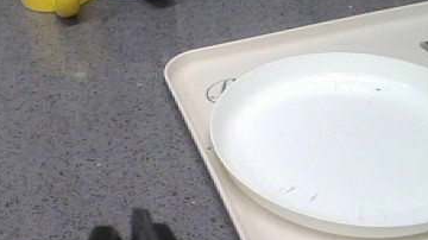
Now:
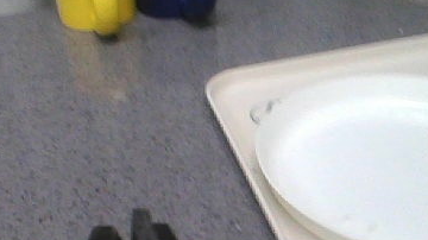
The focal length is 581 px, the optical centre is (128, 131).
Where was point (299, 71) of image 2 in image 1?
[252, 49]
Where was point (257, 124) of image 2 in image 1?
[212, 103]
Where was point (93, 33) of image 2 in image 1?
[53, 14]
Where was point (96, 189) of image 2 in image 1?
[60, 172]
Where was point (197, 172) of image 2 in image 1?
[156, 152]
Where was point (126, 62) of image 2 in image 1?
[87, 44]
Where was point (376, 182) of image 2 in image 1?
[320, 155]
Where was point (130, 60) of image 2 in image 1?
[90, 41]
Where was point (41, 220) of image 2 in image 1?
[7, 205]
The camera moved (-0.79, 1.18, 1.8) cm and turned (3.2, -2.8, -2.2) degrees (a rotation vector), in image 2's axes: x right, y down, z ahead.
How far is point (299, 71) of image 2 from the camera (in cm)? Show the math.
Match in image 1: (252, 49)
Lens distortion: small
Without the rotation = (252, 49) rotated by (-3.2, 2.8, 2.2) degrees = (284, 86)
Shift in x = 284 - 299 = -15 px
Pixels from centre = 284 - 128 = 156 px
Depth = (focal length * move right - pixels from centre * move ahead) / shift = (581 * (-0.79) - 156 * 1.8) / (-15) = (-458.99 - 280.8) / (-15) = -739.79 / (-15) = 49.3 cm
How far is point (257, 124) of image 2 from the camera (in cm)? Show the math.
Match in image 1: (212, 103)
Lens distortion: small
Without the rotation = (212, 103) rotated by (-3.2, 2.8, 2.2) degrees = (242, 139)
Shift in x = 242 - 257 = -15 px
Pixels from centre = 242 - 128 = 114 px
Depth = (focal length * move right - pixels from centre * move ahead) / shift = (581 * (-0.79) - 114 * 1.8) / (-15) = (-458.99 - 205.2) / (-15) = -664.19 / (-15) = 44.3 cm
